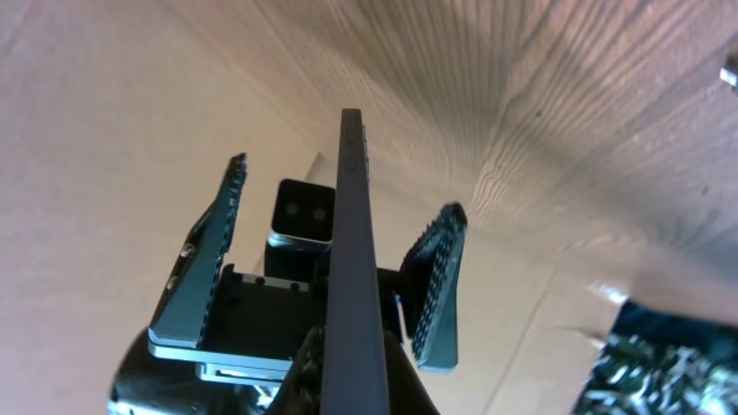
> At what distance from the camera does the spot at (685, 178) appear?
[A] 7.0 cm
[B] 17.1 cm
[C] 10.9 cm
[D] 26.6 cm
D
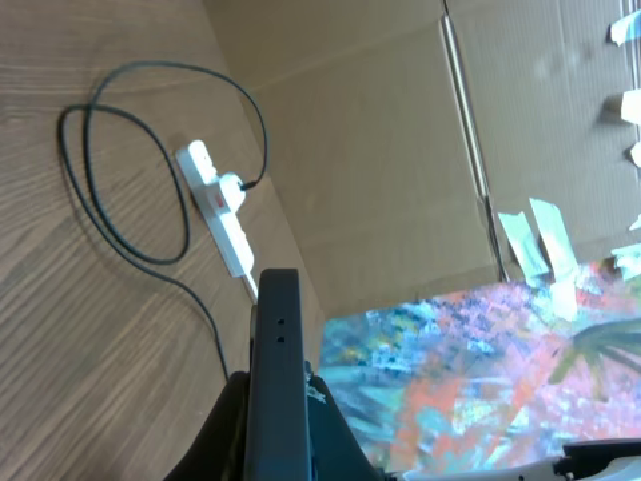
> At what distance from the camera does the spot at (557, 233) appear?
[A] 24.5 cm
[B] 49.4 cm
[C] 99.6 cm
C
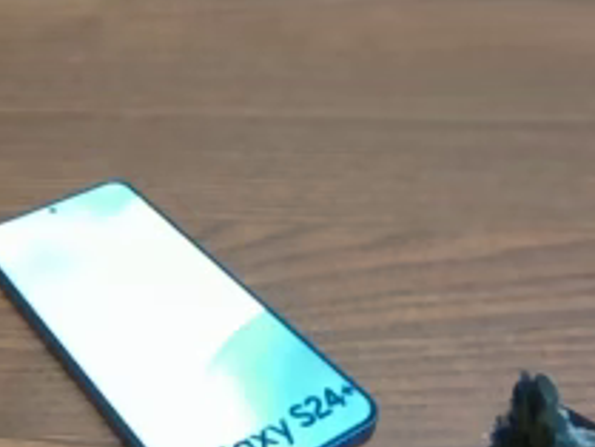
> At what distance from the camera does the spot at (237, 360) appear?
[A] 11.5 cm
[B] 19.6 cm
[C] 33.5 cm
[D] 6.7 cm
C
